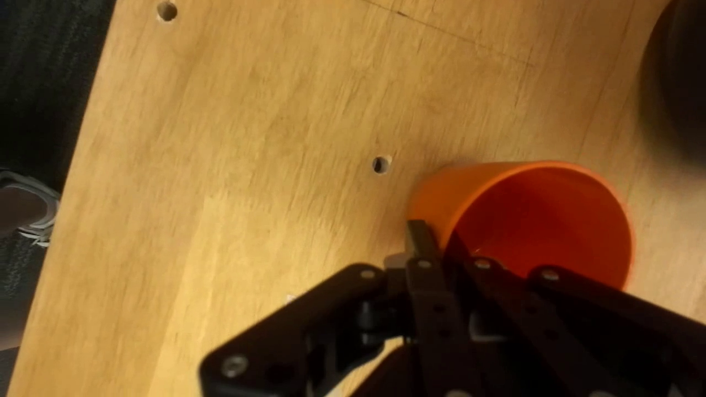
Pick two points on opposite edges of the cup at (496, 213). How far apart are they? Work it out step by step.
Real span ~ 10.1 cm
Opposite edges: (408, 202), (632, 231)
Span in pixels = sqrt((632 - 408)**2 + (231 - 202)**2) = 226 px
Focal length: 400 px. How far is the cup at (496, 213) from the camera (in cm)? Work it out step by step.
Distance = focal length * real span / span in pixels = 400 * 10.1 / 226 = 17.9 cm
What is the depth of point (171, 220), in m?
0.212
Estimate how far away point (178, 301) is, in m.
0.217
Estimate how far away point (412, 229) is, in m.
0.158
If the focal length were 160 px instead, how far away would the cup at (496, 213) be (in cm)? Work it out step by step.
Distance = focal length * real span / span in pixels = 160 * 10.1 / 226 = 7.2 cm
